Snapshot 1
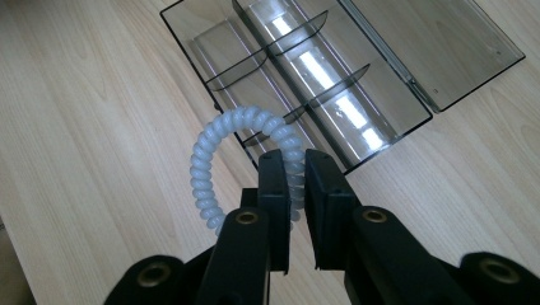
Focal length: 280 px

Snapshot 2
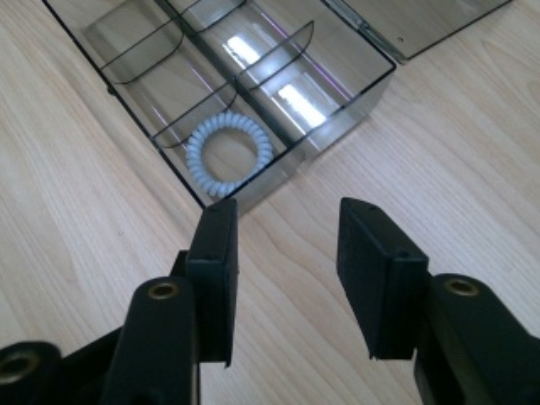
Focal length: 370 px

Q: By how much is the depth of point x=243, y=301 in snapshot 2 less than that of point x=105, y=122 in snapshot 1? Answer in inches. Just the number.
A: 1.6
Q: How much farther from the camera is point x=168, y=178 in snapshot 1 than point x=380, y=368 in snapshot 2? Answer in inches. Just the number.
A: 1.6
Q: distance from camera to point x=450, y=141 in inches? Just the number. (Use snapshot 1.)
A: 9.1
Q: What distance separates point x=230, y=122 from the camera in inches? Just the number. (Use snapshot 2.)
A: 8.9
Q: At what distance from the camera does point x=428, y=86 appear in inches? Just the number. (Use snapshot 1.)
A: 9.4
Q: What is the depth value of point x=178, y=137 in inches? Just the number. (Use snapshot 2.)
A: 9.0
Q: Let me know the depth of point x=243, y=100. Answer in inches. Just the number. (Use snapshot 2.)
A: 9.2
